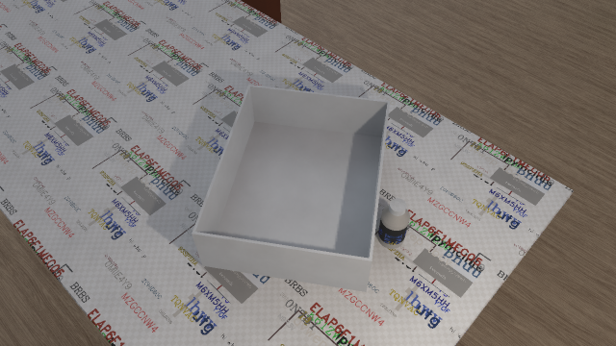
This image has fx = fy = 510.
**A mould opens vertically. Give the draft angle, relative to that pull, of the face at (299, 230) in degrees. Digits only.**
90

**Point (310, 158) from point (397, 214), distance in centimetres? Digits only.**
28.1

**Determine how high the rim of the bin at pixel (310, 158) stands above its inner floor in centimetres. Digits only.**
10.7

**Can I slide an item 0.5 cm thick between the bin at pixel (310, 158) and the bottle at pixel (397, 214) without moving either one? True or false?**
True

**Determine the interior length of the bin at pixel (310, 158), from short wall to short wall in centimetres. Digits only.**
37.6

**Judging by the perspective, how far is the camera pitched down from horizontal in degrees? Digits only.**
51

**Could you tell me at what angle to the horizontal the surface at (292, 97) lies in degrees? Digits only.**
90

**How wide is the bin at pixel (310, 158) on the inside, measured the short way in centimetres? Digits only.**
29.6

